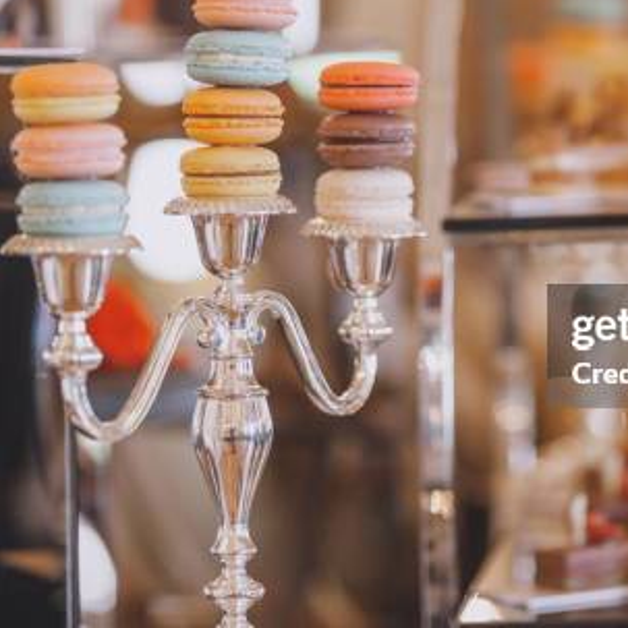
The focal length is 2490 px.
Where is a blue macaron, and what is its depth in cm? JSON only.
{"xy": [73, 208], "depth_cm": 103.0}
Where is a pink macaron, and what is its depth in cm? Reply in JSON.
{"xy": [69, 152], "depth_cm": 102.7}
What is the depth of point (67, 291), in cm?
104.4
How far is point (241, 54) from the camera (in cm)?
106.4
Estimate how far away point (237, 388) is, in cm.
109.6
